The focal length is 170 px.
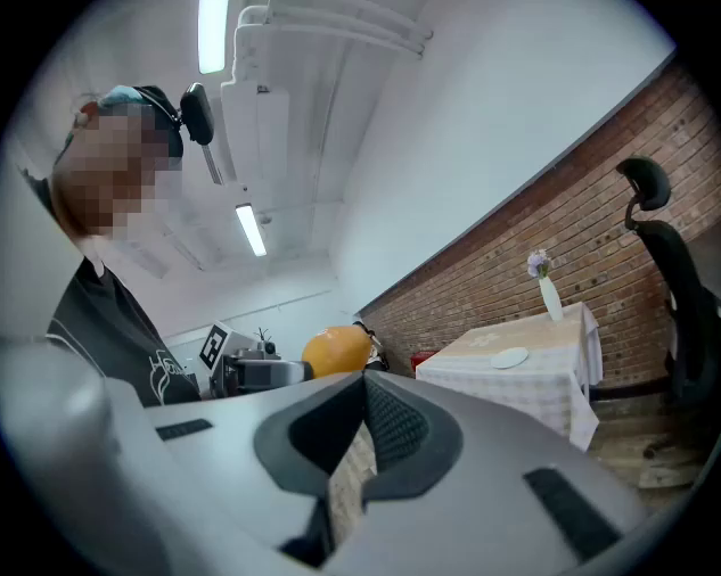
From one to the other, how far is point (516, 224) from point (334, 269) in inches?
141.97

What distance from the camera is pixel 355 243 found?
2.670 metres

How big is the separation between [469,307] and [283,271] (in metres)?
3.648

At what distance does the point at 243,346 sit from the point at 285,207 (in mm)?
2889

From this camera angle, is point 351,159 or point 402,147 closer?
point 402,147

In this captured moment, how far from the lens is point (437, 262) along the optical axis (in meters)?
1.521

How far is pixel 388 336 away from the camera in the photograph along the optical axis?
2779 mm

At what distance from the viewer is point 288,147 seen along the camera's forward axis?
5.305 ft

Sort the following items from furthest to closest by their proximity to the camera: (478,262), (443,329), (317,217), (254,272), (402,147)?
(254,272) → (317,217) → (443,329) → (402,147) → (478,262)

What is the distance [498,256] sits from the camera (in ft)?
3.278

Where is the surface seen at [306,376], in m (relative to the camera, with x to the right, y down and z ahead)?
(-0.051, 0.085, 0.151)

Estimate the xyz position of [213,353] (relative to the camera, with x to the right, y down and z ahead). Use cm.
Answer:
(-19.0, 8.5, 17.5)

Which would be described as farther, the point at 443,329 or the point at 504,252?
the point at 443,329

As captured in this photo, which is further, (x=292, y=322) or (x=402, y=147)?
(x=292, y=322)

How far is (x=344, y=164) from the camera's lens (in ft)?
6.683

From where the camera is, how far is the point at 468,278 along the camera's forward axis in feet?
4.155

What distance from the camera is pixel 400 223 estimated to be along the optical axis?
1.637 meters

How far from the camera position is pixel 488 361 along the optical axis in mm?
610

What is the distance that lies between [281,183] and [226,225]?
1392mm

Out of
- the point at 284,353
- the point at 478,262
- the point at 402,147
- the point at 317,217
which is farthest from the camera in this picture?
the point at 284,353

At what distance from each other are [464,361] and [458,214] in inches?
37.82

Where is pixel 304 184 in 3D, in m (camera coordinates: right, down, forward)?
(-0.813, -1.493, 2.212)

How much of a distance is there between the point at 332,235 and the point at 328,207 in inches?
33.47
